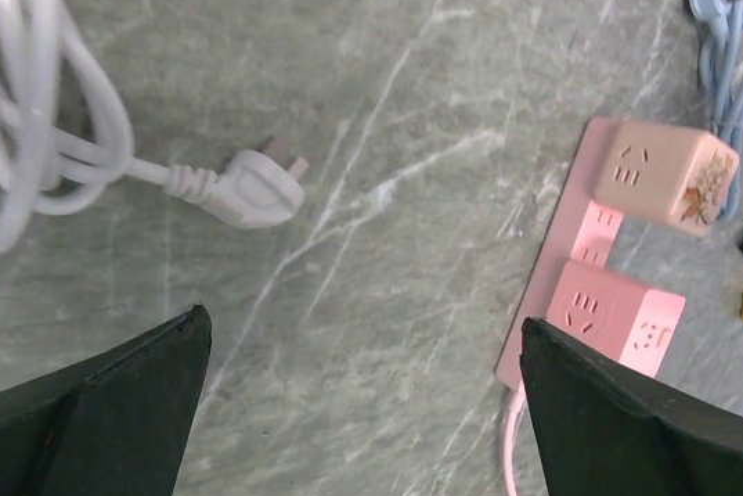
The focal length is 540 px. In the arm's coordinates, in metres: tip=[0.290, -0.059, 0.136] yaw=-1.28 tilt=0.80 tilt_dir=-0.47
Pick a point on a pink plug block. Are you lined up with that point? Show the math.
Pink plug block: at (623, 317)
Going straight down, the gripper lands at: (215, 226)
Offset right in the image ≈ 0.216 m
Offset up in the image ≈ -0.072 m
Image right, in the arm's axes = (cos(yaw), sin(yaw)) = (cos(-1.28), sin(-1.28)) = (0.287, -0.958)
Image up, in the arm's axes = (-sin(yaw), cos(yaw)) = (0.958, 0.287)
Move = offset right × image right + offset up × image up = 0.216 × (0.287, -0.958) + (-0.072) × (0.958, 0.287) = (-0.007, -0.228) m
Goal = tip + move = (0.290, -0.059) + (-0.007, -0.228) = (0.283, -0.287) m
Distance to move = √((-0.007)² + (-0.228)²) = 0.228 m
Lined up (within 0.02 m)? 0.228 ≥ 0.02, so no
